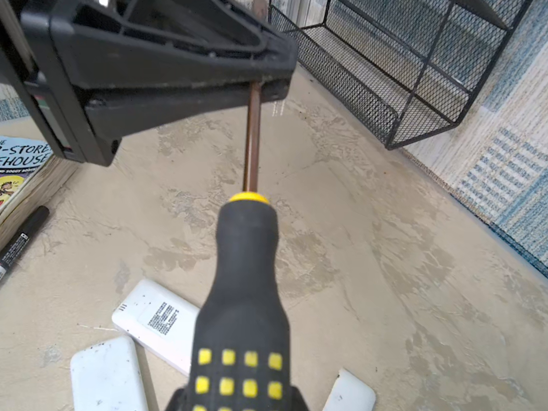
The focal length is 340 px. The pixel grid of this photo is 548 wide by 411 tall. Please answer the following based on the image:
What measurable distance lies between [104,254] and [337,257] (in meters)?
0.270

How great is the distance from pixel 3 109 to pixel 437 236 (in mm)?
697

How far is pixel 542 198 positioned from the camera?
465 mm

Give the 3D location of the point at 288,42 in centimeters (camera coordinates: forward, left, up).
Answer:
(13.5, -0.5, 5.9)

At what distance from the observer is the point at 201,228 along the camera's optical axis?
408mm

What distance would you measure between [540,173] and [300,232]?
30.3cm

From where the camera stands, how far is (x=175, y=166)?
1.550 ft

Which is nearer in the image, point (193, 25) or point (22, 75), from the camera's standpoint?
point (22, 75)

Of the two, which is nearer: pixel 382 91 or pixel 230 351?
pixel 230 351

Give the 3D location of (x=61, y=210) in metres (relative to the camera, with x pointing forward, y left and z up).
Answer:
(0.387, 0.262, -0.006)

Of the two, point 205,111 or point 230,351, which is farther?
point 205,111

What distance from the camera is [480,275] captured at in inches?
17.08

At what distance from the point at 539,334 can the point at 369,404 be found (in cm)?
22.2

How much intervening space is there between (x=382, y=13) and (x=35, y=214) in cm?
57.8

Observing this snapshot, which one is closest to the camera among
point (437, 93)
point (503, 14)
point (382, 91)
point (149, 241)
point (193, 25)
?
point (193, 25)

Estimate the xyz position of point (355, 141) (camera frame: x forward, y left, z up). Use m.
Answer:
(0.581, -0.128, 0.097)

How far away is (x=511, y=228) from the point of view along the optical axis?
50.0 cm

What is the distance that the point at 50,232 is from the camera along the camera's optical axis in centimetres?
36.5

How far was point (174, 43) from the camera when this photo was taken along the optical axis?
0.366ft

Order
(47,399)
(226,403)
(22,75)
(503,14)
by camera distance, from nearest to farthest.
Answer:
(226,403), (22,75), (47,399), (503,14)

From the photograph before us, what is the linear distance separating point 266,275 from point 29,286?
13.79 inches

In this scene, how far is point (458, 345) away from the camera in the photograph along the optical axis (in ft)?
1.203

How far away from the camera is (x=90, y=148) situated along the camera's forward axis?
13.6 cm
